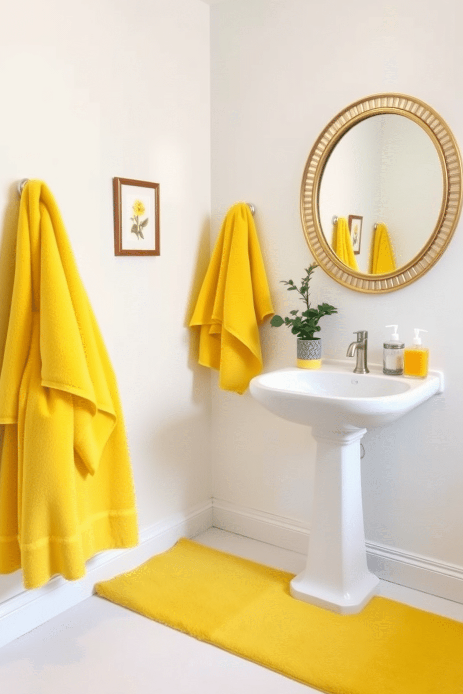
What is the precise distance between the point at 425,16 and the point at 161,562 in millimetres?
2177

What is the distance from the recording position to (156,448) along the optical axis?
260 centimetres

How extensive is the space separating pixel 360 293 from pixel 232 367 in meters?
0.59

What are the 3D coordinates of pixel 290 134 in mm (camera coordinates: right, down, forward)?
(225, -811, 2485)

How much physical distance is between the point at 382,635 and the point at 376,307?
110 centimetres

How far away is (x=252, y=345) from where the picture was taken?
2566 mm

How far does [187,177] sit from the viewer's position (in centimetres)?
262

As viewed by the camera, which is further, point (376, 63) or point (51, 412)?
point (376, 63)

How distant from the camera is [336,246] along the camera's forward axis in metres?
2.42

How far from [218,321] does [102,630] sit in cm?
119

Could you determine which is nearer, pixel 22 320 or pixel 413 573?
pixel 22 320

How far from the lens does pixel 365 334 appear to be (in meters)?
2.34

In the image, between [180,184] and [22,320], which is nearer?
[22,320]

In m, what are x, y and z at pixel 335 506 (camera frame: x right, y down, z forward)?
(0.35, 0.54, 2.22)

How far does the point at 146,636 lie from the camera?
2096 millimetres

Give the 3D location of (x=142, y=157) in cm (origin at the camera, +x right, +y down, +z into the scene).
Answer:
(-33, -70, 240)

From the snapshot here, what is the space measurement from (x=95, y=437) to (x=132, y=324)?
0.52 meters

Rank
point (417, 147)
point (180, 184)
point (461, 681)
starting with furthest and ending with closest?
point (180, 184) > point (417, 147) > point (461, 681)

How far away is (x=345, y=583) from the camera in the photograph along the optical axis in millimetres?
2226

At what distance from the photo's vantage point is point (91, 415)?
199cm

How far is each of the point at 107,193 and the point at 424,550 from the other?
1702 mm

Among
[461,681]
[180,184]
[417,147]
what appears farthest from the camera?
[180,184]

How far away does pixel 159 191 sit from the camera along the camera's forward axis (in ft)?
8.13
